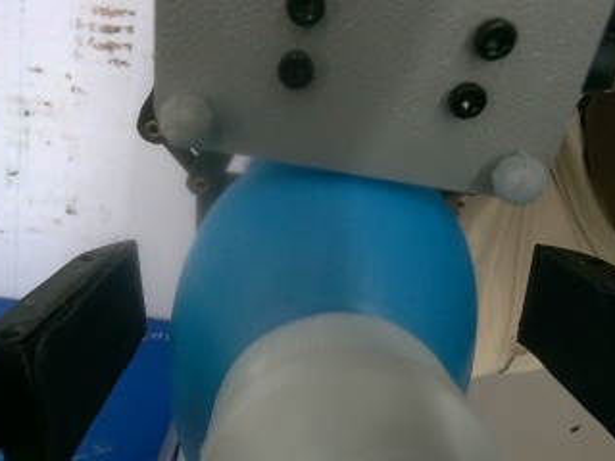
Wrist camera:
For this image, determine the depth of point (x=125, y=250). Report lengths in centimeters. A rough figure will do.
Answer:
approx. 9 cm
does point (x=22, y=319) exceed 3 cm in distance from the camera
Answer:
yes
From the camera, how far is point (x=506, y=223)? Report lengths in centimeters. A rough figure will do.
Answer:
approx. 44 cm
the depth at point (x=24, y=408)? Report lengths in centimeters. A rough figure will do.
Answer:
approx. 6 cm
